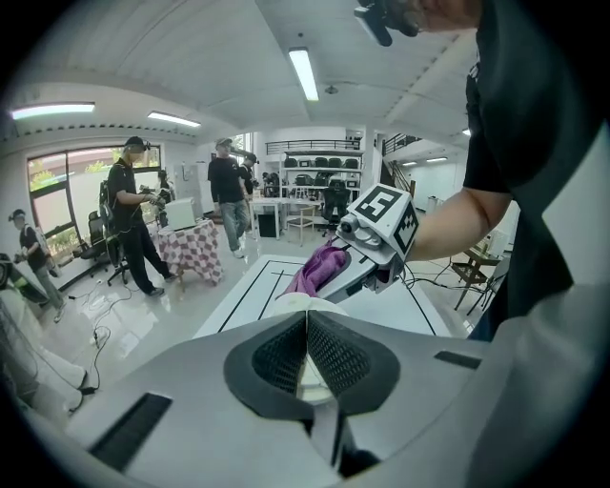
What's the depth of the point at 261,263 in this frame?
About 56.4 cm.
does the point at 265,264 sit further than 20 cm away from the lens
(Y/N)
Y.
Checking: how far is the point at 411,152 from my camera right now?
About 507.5 cm.
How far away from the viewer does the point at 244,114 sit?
About 287.2 cm.
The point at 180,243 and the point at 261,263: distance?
About 121.7 cm.
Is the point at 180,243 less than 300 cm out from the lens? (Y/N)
Y.
